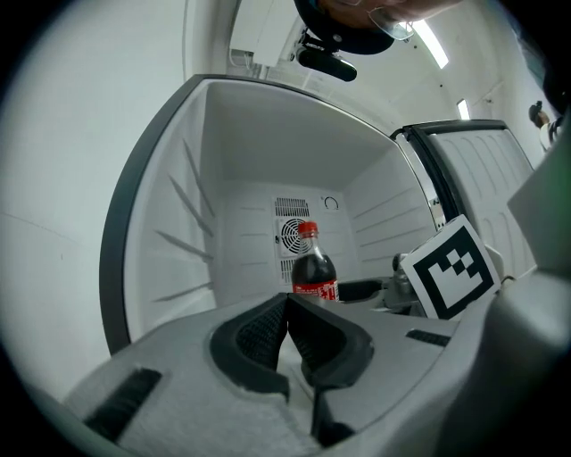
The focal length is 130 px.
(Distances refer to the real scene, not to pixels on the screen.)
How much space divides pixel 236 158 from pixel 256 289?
256 millimetres

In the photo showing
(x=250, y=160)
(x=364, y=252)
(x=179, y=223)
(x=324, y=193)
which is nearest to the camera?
(x=179, y=223)

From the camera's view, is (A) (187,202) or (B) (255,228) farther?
(B) (255,228)

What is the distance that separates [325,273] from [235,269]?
17.5 cm

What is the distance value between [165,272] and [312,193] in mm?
351

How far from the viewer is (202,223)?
0.16 metres

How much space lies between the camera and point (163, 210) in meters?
0.07

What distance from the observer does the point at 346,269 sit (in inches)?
12.95

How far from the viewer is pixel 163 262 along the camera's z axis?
6.6 centimetres

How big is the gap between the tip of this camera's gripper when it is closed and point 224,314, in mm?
62

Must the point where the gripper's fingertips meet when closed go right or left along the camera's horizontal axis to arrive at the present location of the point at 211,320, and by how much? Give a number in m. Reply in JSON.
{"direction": "left", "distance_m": 0.048}

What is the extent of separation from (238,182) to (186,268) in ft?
0.78

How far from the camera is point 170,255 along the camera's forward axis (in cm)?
7.6

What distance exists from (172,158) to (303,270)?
0.548 ft

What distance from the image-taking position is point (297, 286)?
158mm

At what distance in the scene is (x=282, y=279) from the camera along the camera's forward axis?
0.891ft

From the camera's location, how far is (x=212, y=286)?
190 mm

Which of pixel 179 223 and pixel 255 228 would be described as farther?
pixel 255 228

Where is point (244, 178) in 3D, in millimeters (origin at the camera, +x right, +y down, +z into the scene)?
(-92, -114, 284)

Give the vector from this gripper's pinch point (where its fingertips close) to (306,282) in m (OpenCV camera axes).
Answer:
(0.016, 0.010, 0.041)

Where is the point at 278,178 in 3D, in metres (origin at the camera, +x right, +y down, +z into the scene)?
(-0.018, -0.120, 0.310)

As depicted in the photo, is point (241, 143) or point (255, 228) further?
point (255, 228)

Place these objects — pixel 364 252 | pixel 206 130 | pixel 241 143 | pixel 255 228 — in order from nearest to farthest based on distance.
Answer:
1. pixel 206 130
2. pixel 241 143
3. pixel 255 228
4. pixel 364 252

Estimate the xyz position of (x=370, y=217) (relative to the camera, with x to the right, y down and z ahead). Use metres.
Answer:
(0.209, -0.029, 0.301)

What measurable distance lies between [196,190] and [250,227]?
0.506 ft

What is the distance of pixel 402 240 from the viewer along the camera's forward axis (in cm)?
22.8

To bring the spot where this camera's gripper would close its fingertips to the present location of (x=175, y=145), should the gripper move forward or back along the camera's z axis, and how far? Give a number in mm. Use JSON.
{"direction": "back", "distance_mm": 36}
